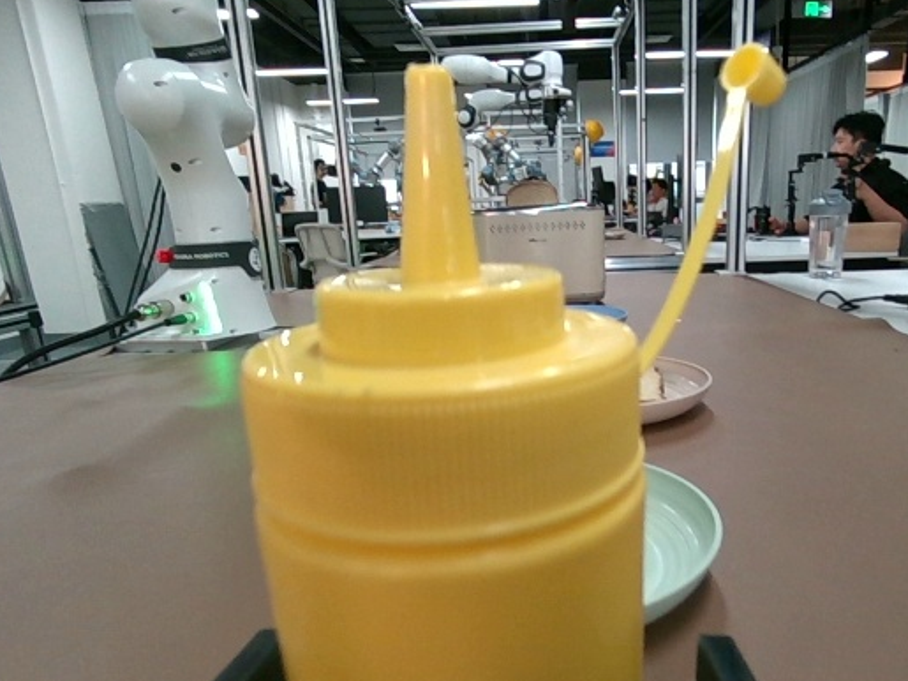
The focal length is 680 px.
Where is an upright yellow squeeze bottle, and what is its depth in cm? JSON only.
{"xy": [448, 556], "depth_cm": 8.3}
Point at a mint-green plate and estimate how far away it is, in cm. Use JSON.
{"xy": [674, 538], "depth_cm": 35.9}
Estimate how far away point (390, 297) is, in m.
0.084
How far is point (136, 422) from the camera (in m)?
0.644
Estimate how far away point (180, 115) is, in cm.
90.8
